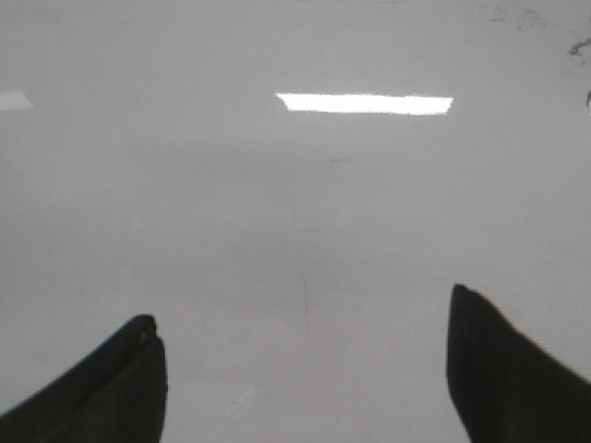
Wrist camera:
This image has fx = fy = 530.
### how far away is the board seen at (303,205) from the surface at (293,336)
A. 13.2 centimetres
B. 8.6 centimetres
B.

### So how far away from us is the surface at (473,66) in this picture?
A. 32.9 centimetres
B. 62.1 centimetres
A.

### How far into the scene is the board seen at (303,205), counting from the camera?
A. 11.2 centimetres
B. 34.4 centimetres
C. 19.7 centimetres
B.

